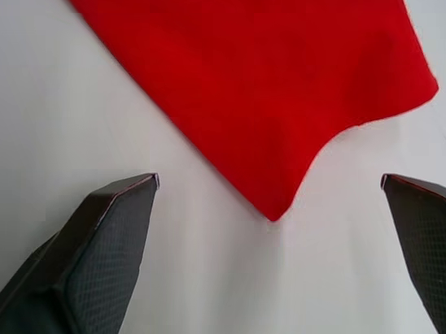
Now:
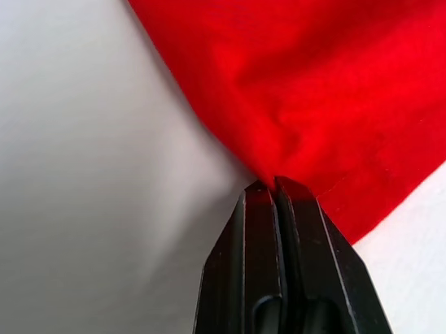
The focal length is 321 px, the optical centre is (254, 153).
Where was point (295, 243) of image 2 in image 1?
on the gripper
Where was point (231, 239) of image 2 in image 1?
on the gripper
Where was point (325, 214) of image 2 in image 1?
on the gripper
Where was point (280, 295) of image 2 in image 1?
on the gripper
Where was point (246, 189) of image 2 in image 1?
on the gripper
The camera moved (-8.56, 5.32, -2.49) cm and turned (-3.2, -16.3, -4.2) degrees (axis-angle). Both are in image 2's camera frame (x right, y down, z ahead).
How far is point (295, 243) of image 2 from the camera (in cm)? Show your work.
Same point in image 1: it moves with the camera, so can't triangulate
Estimated depth ≈ 6.4 cm
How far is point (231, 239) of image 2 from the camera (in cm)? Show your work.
Same point in image 1: it moves with the camera, so can't triangulate
Estimated depth ≈ 6.6 cm
